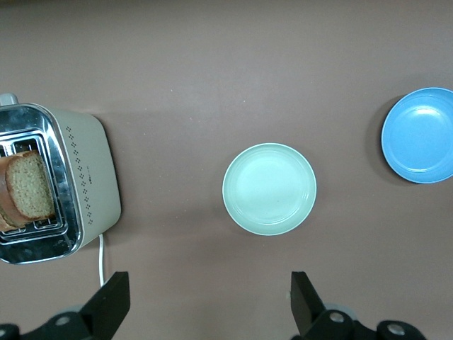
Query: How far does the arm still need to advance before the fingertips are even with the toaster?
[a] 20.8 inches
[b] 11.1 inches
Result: b
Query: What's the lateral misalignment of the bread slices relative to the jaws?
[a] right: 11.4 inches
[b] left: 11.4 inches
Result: b
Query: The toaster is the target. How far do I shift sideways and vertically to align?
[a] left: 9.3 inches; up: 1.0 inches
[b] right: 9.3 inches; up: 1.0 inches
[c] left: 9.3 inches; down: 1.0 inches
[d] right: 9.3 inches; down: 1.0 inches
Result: a
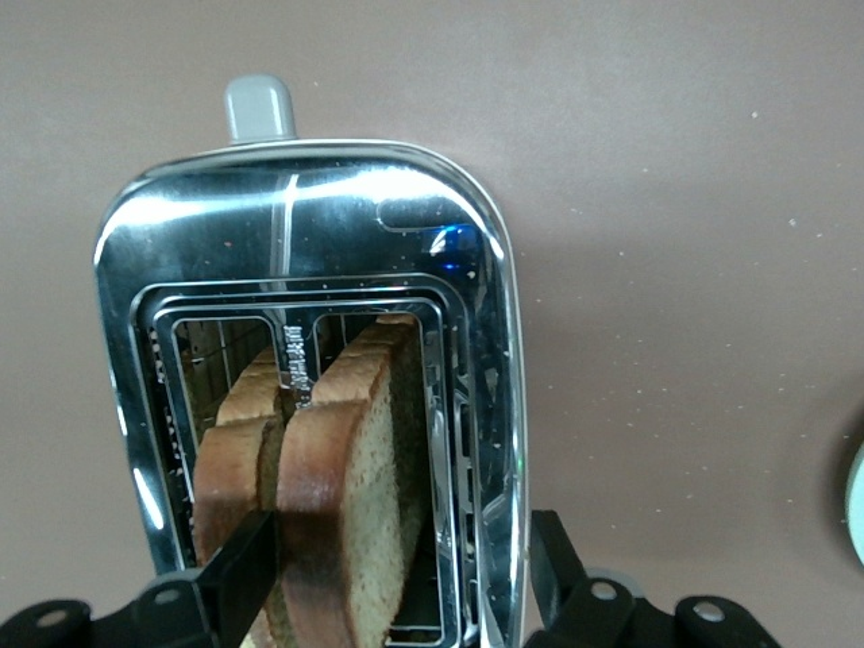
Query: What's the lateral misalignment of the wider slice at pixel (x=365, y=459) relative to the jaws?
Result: Left: 0.5 inches.
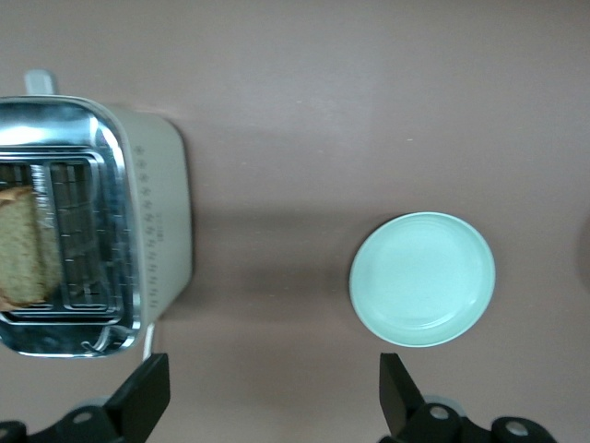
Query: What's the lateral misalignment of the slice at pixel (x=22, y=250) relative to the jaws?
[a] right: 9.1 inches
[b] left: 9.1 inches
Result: b
